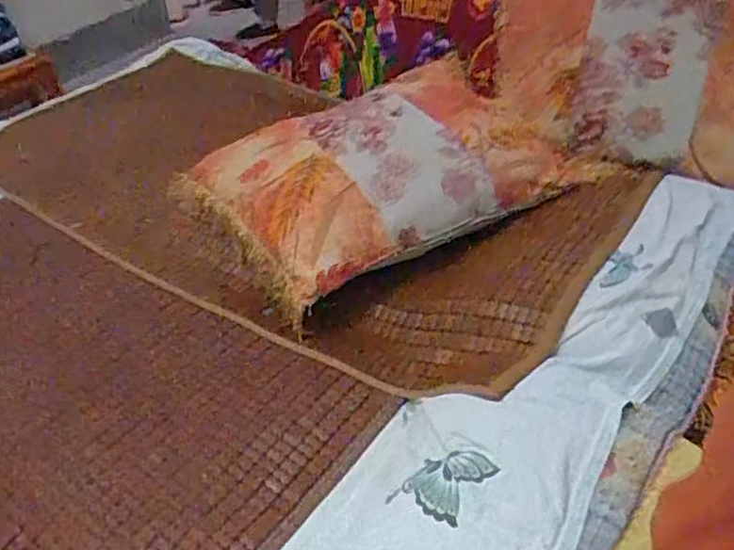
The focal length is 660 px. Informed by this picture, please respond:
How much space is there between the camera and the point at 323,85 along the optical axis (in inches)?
70.55

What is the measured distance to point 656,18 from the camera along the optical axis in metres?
1.22

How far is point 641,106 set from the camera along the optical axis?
1.20 meters

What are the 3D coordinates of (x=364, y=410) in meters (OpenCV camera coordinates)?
(-0.004, 0.205, 1.007)

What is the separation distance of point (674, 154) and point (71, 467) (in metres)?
1.10

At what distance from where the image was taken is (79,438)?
39.69 inches

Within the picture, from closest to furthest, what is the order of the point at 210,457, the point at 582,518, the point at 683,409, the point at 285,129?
the point at 582,518 < the point at 683,409 < the point at 210,457 < the point at 285,129

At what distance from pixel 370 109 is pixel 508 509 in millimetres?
797

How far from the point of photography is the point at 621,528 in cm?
70.9

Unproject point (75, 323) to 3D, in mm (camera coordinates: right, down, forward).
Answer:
(-539, 90, 1228)

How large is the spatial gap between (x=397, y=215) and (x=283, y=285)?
0.736 feet

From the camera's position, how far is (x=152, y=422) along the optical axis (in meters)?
1.01

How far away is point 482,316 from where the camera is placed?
1009 millimetres

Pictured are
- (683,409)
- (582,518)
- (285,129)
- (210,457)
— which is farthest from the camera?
(285,129)

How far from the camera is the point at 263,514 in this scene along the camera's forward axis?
88.3cm

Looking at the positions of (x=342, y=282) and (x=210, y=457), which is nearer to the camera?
(x=210, y=457)

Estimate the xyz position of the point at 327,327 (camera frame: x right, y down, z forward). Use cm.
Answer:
(-6.5, 8.6, 109.0)

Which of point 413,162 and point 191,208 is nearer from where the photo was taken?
point 413,162

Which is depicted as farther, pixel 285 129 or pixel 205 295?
pixel 285 129

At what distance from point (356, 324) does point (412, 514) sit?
39.1cm

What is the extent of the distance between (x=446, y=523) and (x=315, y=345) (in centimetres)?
41.8

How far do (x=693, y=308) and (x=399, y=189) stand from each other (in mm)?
487

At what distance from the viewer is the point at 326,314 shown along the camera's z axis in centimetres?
108.3
